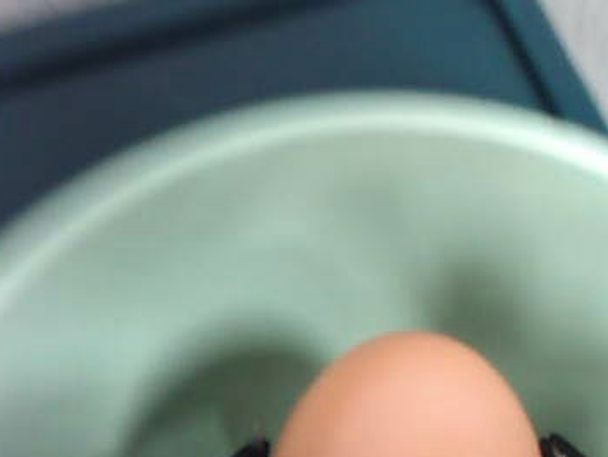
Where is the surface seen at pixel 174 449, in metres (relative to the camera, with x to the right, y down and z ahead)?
(-0.023, 0.039, 0.143)

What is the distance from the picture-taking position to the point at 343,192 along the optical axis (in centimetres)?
12.5

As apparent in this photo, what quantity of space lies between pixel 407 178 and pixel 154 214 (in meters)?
0.038

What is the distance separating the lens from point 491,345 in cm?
14.8

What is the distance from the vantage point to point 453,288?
0.143 metres

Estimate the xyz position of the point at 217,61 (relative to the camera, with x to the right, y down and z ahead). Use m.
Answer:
(-0.019, -0.038, 0.186)

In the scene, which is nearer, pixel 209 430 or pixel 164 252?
pixel 164 252

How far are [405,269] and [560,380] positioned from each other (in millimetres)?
37

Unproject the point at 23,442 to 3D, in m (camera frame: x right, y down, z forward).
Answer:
(-0.039, 0.030, 0.116)

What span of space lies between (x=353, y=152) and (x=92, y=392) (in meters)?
0.055

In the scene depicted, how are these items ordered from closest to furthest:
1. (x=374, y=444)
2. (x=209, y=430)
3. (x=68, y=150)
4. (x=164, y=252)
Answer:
1. (x=374, y=444)
2. (x=164, y=252)
3. (x=209, y=430)
4. (x=68, y=150)

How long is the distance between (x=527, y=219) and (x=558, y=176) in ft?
0.038

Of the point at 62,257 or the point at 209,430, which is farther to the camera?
the point at 209,430

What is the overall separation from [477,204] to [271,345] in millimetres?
47

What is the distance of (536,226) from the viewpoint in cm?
12.5

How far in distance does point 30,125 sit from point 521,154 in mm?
111

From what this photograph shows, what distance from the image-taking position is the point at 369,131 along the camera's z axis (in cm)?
11.5

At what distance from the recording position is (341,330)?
0.490ft

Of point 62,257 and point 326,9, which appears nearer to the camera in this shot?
point 62,257

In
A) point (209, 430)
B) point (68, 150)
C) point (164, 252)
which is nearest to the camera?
point (164, 252)

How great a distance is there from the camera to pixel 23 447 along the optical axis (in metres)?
0.116

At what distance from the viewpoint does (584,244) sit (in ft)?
0.403

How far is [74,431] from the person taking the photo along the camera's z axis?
12.5 centimetres
